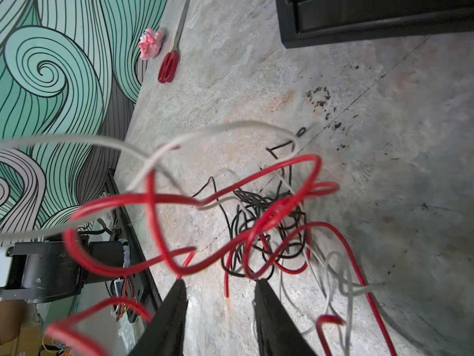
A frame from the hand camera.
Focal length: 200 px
How far is the pink toy near <150, 40> from where the picture was taken in mm?
Answer: 408mm
The pink toy near <150, 40> width in mm?
Answer: 42mm
